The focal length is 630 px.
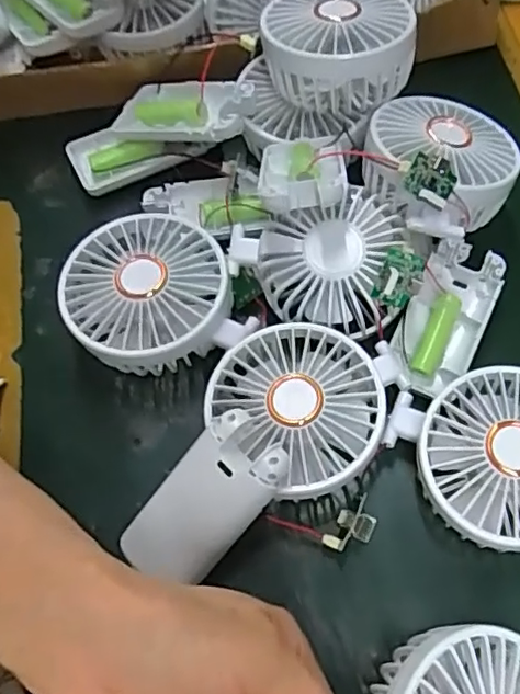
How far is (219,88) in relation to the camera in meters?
0.399

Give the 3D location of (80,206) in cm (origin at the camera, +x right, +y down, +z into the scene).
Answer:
(-11.2, -9.1, 43.0)

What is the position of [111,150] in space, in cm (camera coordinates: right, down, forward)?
(-9.1, -12.6, 42.3)

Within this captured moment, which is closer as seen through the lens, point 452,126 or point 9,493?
point 9,493

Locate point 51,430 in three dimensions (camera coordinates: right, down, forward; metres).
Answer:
(-0.110, 0.045, 0.364)

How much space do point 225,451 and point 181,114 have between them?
0.221 meters

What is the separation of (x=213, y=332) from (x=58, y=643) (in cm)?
16.4

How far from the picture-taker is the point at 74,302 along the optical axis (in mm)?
345

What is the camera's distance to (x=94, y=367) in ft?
1.229

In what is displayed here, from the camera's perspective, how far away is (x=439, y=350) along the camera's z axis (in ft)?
1.108

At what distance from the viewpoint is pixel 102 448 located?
0.352m

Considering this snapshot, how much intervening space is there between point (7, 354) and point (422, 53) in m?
0.341

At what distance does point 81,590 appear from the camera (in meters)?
0.230

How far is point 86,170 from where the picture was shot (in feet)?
1.396

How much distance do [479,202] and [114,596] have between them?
0.259 m

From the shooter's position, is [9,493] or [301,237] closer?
[9,493]

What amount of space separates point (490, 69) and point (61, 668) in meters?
0.465

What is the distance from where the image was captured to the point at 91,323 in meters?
0.338

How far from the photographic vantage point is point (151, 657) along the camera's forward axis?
0.214 m

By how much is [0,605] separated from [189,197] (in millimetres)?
262
